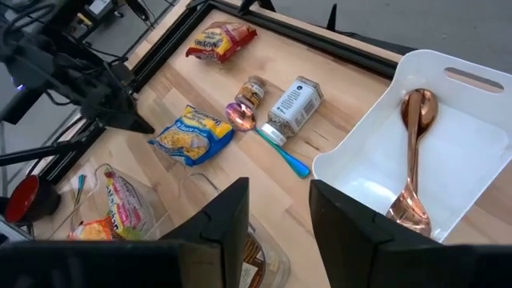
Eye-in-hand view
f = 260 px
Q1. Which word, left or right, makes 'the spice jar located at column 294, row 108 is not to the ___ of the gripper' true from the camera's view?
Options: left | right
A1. left

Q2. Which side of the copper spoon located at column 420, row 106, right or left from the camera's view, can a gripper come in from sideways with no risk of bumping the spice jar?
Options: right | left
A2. right

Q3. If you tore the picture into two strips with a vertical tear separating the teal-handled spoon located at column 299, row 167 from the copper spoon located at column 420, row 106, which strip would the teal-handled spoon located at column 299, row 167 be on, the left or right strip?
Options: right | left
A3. left

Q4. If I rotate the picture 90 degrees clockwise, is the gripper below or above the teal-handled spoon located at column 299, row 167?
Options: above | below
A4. above

